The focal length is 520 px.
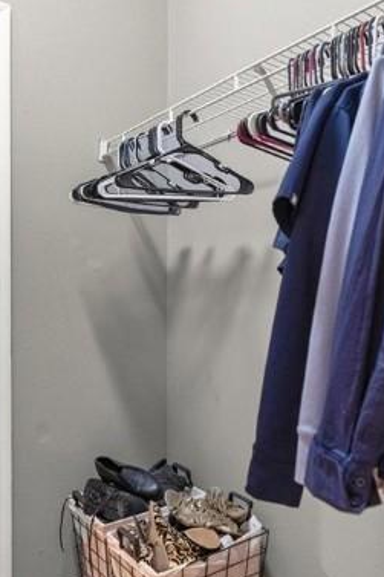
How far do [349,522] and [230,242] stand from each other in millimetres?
941

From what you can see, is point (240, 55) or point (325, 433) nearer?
point (325, 433)

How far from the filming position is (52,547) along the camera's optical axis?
184 cm

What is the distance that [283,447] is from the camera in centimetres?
87

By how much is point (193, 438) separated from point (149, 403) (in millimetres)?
236

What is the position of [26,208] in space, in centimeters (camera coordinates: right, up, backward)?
(-57, 27, -182)

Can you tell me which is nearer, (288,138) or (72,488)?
(288,138)

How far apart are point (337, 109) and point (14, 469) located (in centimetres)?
154

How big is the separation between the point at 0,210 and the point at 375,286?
1.38 meters

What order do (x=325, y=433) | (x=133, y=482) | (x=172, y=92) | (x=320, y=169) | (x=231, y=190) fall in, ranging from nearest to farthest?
(x=325, y=433), (x=320, y=169), (x=231, y=190), (x=133, y=482), (x=172, y=92)

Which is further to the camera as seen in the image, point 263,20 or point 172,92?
point 172,92

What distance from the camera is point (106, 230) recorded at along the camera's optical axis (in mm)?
1985

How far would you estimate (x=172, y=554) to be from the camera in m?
1.45

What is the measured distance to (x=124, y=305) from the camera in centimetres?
203

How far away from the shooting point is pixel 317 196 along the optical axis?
0.86m

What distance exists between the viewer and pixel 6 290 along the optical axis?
5.75 ft

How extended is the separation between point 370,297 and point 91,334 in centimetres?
140

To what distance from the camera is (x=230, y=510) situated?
1.61 m

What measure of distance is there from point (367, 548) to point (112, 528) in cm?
76

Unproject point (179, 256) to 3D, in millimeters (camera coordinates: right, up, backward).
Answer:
(-47, 123, -2063)

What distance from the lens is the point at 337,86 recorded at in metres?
0.88

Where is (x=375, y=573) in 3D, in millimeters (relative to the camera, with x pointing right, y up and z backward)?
(481, -748, -1333)

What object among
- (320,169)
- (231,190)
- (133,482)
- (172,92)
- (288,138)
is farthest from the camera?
(172,92)
